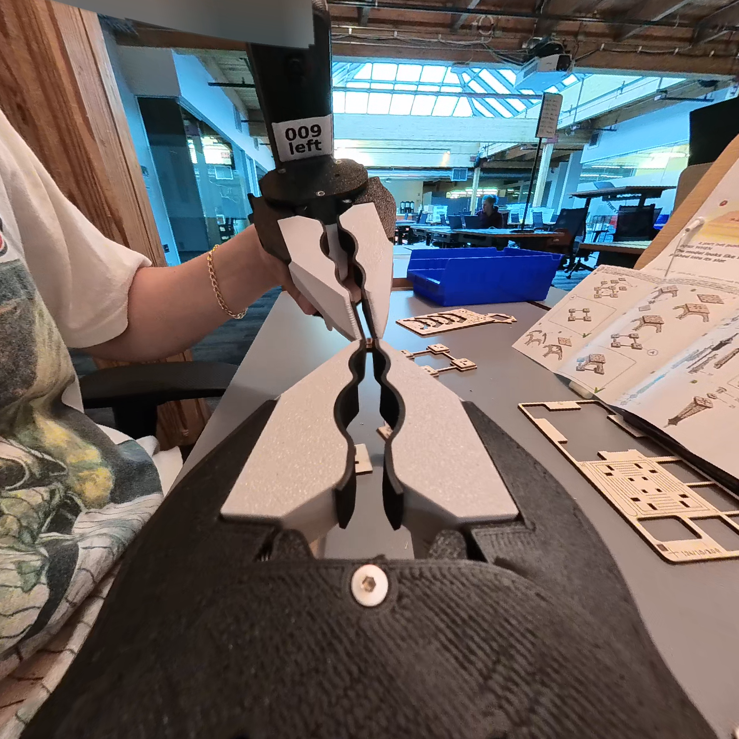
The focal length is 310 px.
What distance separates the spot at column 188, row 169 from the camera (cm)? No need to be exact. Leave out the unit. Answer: 465
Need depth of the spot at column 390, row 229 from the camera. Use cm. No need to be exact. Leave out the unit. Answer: 19
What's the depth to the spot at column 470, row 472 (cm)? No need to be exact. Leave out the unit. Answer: 7
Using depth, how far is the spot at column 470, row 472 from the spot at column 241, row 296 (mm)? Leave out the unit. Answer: 309
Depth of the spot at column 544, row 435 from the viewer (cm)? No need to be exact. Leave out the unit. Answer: 28
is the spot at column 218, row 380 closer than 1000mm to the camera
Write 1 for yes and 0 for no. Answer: 1
